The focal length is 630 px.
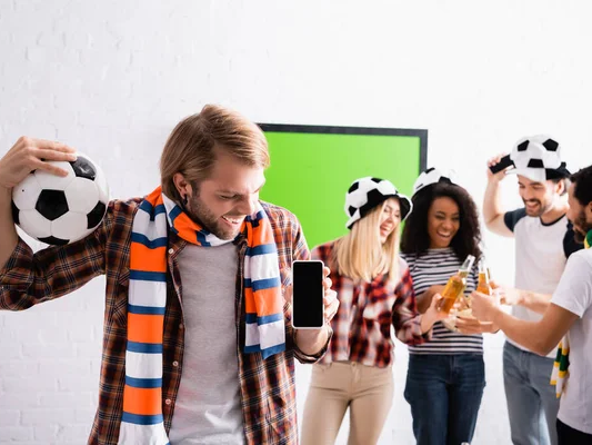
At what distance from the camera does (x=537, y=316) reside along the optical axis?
8.72 ft

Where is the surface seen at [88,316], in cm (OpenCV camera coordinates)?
(-105, 47, 318)

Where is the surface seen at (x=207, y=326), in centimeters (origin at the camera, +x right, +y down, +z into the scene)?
(-20, 24, 144)

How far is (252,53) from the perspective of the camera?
330 centimetres

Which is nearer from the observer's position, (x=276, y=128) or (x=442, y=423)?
(x=442, y=423)

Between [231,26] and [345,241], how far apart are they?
139 cm

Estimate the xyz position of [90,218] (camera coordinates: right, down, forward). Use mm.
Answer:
(-439, -8, 1344)

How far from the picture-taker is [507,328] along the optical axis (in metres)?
2.23

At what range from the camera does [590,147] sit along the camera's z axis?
3712mm

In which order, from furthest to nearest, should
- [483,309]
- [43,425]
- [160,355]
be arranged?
[43,425] > [483,309] > [160,355]

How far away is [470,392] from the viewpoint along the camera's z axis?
2544 mm

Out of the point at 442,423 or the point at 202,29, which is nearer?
the point at 442,423

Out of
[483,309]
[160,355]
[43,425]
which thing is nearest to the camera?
[160,355]

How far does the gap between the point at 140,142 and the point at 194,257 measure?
188 cm

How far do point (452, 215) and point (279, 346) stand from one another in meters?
1.52

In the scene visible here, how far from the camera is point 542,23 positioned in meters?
3.64

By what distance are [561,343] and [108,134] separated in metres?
2.30

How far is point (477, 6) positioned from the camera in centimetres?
358

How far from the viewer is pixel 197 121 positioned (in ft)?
4.80

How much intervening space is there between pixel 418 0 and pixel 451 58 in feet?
1.22

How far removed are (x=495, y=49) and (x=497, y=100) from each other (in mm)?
295

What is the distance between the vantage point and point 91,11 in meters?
3.14

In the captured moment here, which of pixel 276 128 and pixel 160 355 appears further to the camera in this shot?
pixel 276 128
